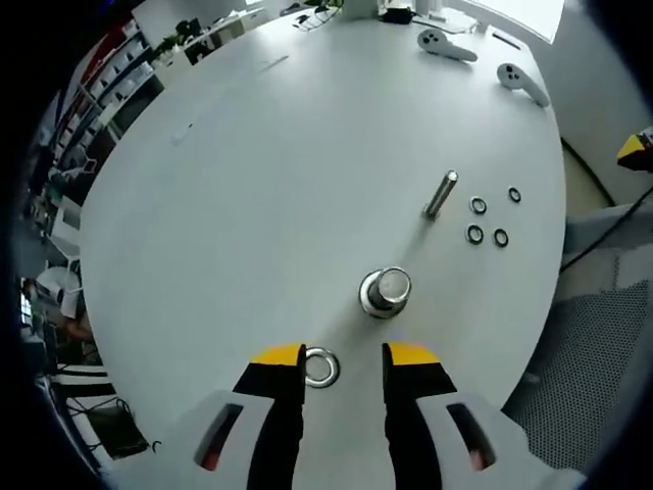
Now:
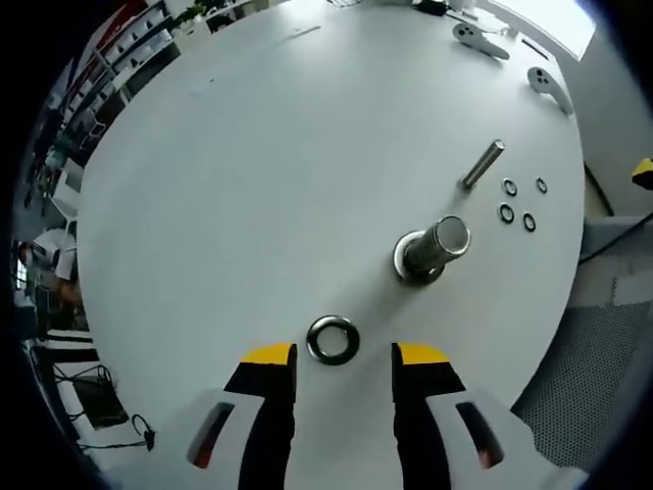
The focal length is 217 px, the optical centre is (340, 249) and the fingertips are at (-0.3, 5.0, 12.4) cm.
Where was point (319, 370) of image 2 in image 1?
[309, 391]
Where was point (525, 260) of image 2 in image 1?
[499, 276]
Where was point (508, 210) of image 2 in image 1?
[477, 230]
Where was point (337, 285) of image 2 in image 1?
[317, 321]
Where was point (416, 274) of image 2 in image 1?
[381, 309]
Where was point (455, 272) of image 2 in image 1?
[424, 296]
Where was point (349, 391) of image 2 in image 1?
[337, 408]
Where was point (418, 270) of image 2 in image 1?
[382, 307]
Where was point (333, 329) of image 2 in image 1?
[317, 358]
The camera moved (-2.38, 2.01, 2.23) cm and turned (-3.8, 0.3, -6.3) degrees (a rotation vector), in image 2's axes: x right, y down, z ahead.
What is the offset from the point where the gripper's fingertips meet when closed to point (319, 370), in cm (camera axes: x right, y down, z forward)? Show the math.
Match in image 1: (309, 391)
Lens distortion: too large to triangulate
Depth by eye ≈ 13.7 cm
Right of the camera ≈ -1.5 cm
Down from the camera ≈ 8.6 cm
Offset = (right, down, depth) − fingertips = (-1.5, 8.6, 13.7) − (-0.3, 5.0, 12.4) = (-1.2, 3.6, 1.3) cm
Is that point where the fingertips would close? no
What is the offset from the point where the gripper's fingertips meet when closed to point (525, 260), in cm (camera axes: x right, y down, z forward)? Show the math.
Match in image 1: (499, 276)
Lens distortion: too large to triangulate
Depth by eye ≈ 14.1 cm
Right of the camera ≈ 16.6 cm
Down from the camera ≈ 1.1 cm
Offset = (right, down, depth) − fingertips = (16.6, 1.1, 14.1) − (-0.3, 5.0, 12.4) = (16.9, -3.9, 1.7) cm
Is that point where the fingertips would close? no
